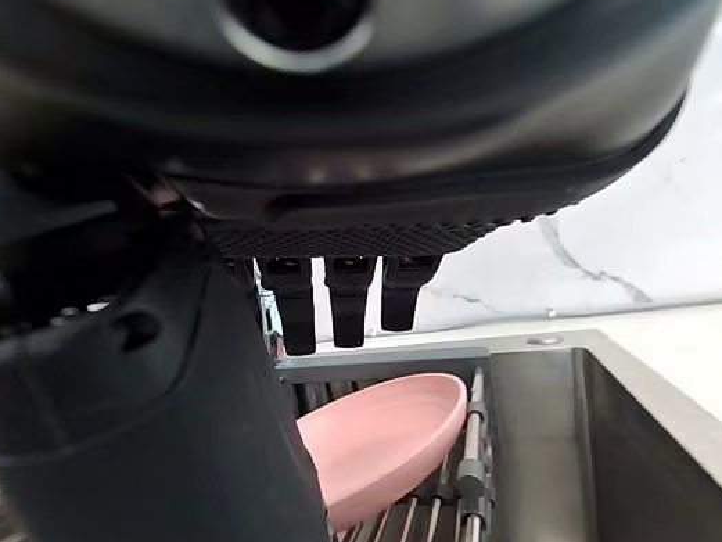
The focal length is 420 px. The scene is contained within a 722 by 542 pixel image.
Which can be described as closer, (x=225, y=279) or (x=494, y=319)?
(x=225, y=279)

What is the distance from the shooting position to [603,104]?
0.211ft

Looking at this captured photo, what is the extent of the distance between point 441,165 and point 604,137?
0.03 meters

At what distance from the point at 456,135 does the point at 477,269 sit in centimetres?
46.9

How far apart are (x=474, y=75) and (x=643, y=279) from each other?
1.600 ft

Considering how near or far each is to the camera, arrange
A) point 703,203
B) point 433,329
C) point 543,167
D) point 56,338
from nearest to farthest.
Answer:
point 56,338 → point 543,167 → point 703,203 → point 433,329

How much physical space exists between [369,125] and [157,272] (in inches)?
1.39

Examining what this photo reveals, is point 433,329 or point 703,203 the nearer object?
point 703,203

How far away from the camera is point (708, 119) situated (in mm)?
415

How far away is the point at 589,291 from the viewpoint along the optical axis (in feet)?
1.55

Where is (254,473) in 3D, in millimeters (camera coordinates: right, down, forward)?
(-18, 34, 70)

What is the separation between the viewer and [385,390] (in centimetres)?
36.2

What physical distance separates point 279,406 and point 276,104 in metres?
0.05

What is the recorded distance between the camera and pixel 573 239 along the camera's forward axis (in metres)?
0.47

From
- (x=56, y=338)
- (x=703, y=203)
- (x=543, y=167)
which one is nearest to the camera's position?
(x=56, y=338)

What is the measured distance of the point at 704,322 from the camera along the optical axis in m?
0.41

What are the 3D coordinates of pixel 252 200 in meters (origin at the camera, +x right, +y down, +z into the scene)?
(-0.017, -0.011, 0.065)

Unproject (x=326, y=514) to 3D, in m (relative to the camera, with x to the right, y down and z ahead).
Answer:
(-0.008, 0.057, 0.097)

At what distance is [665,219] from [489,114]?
47.9cm

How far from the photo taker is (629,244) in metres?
0.46

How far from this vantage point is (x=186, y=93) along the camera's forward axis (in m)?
0.05

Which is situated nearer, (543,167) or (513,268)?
(543,167)

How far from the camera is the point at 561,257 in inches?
18.83
